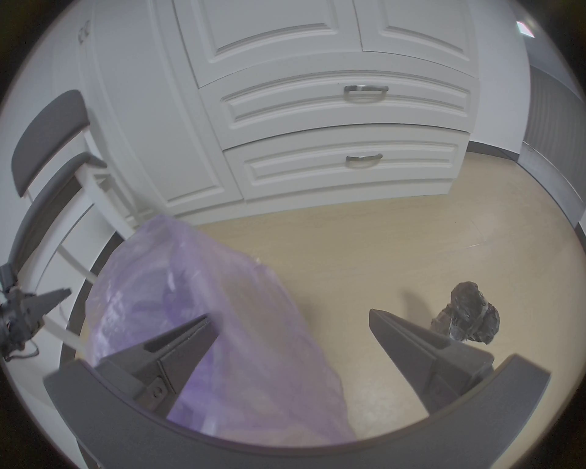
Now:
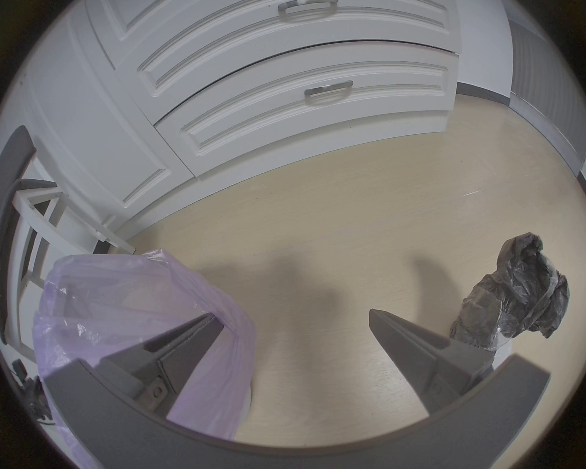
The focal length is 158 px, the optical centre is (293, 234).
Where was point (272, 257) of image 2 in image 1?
[304, 277]
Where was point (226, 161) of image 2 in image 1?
[273, 194]
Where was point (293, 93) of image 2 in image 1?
[337, 156]
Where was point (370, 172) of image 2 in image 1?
[382, 224]
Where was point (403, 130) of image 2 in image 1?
[414, 192]
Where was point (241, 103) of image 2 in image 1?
[298, 156]
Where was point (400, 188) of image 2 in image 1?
[402, 241]
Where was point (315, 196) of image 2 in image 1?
[340, 237]
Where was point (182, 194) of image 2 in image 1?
[226, 209]
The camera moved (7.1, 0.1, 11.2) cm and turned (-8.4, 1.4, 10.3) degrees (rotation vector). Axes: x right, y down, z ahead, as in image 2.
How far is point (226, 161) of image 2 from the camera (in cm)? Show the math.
Match in image 1: (273, 194)
Lens distortion: too large to triangulate
Estimated depth ≈ 38.4 cm
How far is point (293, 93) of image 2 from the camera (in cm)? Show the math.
Match in image 1: (337, 156)
Lens distortion: too large to triangulate
Estimated depth ≈ 26.3 cm
